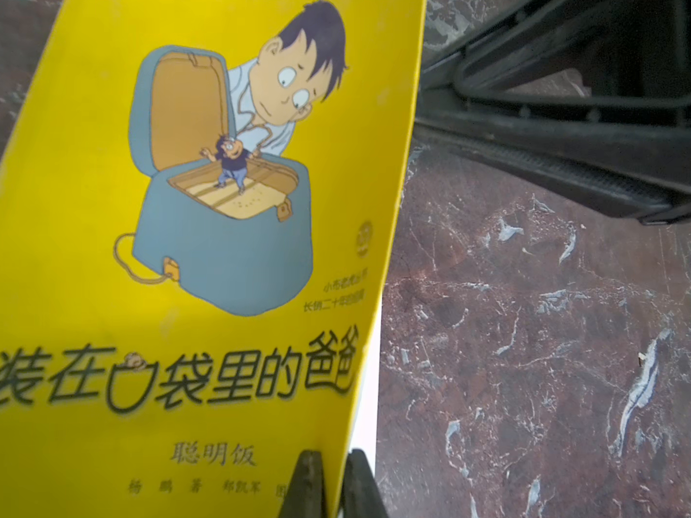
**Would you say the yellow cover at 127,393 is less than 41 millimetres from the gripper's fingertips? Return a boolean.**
false

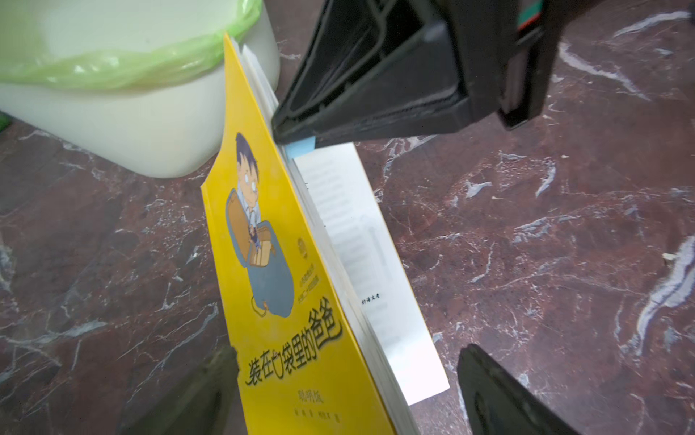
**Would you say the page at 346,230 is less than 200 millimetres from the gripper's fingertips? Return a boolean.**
true

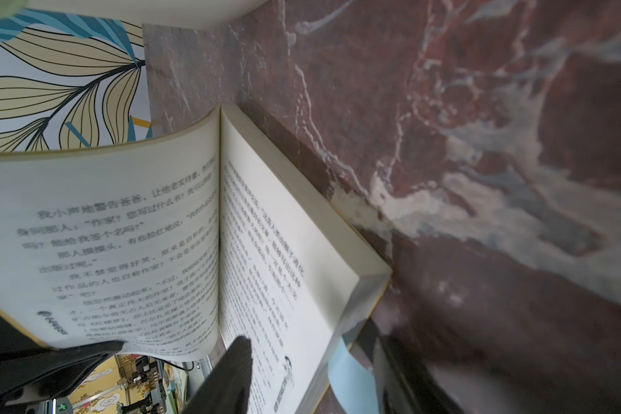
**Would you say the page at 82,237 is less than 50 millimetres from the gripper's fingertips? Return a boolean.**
false

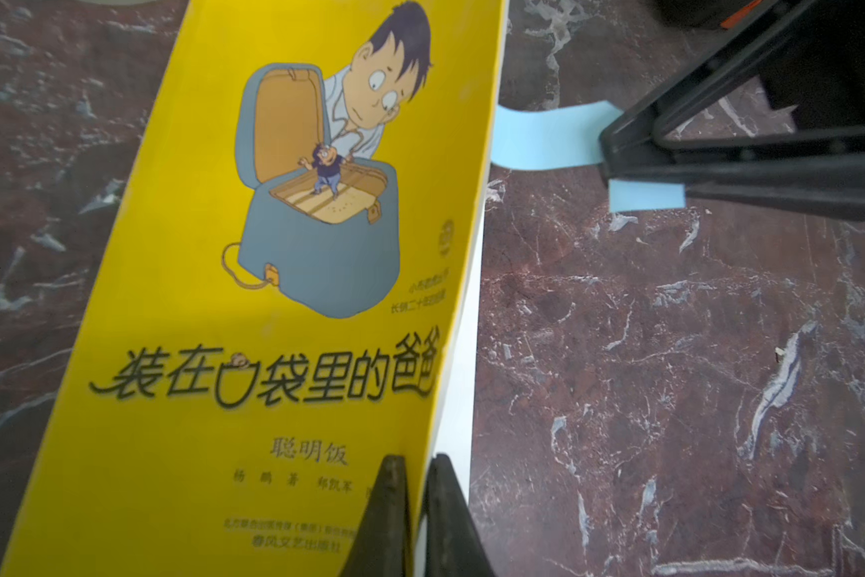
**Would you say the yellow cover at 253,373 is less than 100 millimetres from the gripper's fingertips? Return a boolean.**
true

